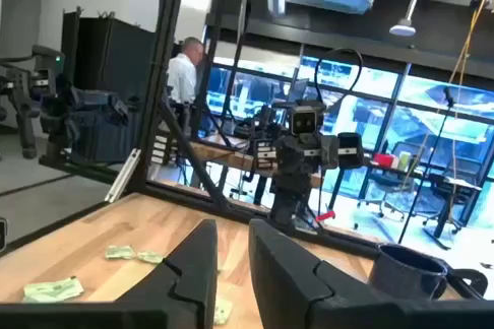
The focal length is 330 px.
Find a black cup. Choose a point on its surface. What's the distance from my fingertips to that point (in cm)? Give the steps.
Where the fingertips would meet: pixel (240, 237), depth ≈ 10.9 cm
Black cup: pixel (408, 275), depth ≈ 48.1 cm
Ahead = object depth − fingertip depth = 48.1 − 10.9 = 37.2 cm
Right of the fingertips ≈ 28.2 cm
Down from the fingertips ≈ 12.1 cm
Distance = √(ahead² + right² + down²) = √(37.2² + 28.2² + 12.1²) = 48.2 cm
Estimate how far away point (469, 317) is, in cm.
3.6
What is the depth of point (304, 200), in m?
0.743
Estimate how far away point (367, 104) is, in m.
3.877
